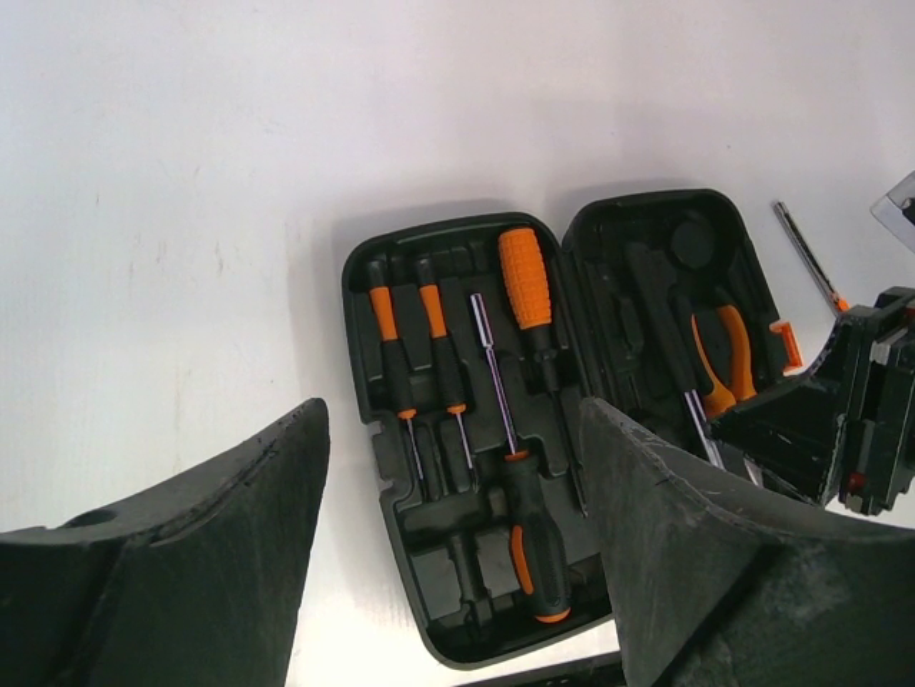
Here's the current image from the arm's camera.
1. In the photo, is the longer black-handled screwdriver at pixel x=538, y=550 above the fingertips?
no
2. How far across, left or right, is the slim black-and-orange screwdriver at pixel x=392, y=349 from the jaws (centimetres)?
left 3.7 cm
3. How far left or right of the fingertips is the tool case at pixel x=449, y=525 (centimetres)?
left 0.5 cm
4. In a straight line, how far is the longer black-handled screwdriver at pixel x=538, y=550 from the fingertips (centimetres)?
20.4 cm
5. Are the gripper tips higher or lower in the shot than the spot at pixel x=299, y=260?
lower
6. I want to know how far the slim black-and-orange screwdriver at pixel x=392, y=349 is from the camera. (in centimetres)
32.5 cm
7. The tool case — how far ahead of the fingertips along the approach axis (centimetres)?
4.6 cm
